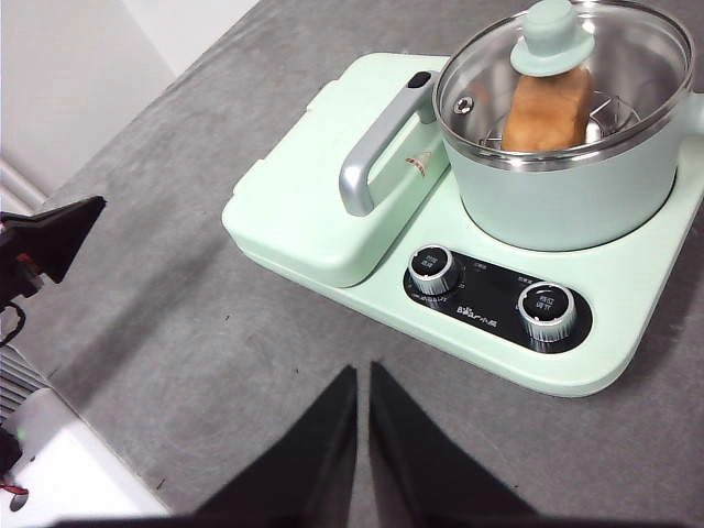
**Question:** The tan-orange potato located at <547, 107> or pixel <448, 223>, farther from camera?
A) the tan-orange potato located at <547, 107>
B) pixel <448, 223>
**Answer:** B

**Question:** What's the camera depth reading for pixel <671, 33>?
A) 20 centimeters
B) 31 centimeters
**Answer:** B

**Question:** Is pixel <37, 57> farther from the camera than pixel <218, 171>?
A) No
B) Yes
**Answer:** B

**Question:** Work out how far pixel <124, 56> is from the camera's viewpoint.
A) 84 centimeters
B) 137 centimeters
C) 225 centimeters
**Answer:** B

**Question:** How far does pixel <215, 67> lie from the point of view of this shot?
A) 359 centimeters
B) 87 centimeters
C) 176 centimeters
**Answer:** B

